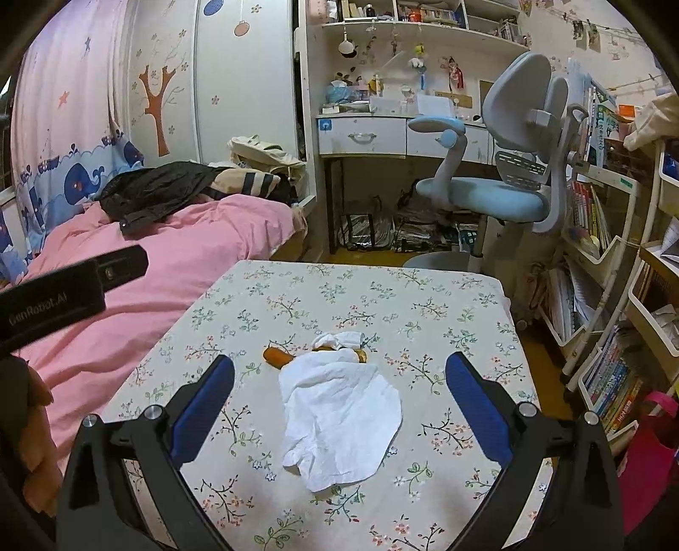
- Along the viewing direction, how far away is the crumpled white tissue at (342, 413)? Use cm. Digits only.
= 23.7
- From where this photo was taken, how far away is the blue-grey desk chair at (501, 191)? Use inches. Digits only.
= 21.8
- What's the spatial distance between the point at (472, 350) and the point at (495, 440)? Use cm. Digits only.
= 26.8
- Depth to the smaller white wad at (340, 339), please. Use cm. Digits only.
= 30.1
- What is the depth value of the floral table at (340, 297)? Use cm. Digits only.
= 41.3
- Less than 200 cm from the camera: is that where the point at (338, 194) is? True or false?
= True.
